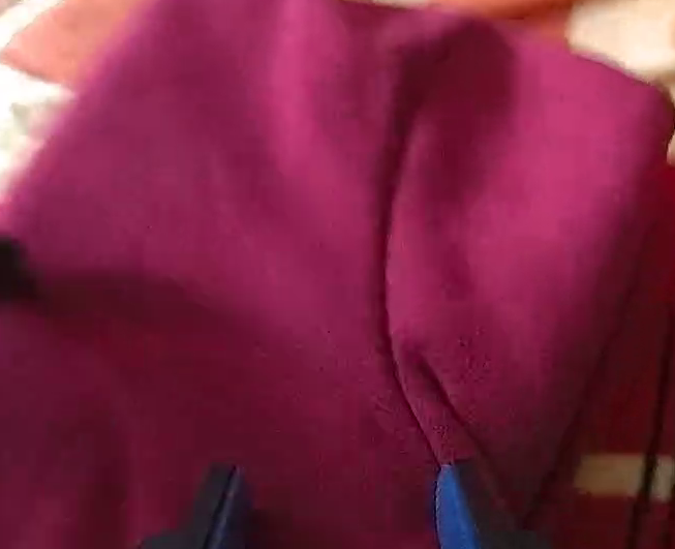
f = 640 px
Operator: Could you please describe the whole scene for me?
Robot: A large piece of magenta or maroon fabric fills most of the view, with a long crease running down it. Beneath and around it is a surface with red, orange and cream areas. Two dark gripper tips with blue inner faces reach in from the bottom edge, and the picture is somewhat blurry.
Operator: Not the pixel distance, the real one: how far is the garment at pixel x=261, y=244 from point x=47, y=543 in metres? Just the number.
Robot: 0.087
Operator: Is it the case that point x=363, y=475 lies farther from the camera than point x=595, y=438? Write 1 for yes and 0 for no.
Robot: 0
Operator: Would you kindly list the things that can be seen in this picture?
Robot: Magenta cloth, blue-and-black gripper tips, patterned surface
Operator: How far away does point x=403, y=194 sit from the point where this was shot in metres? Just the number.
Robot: 0.158
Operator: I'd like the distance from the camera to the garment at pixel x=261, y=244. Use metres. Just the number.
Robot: 0.153
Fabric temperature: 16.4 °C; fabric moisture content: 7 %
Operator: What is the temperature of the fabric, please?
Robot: 16.4 °C
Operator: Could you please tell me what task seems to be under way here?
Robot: Possibly handling or folding fabric
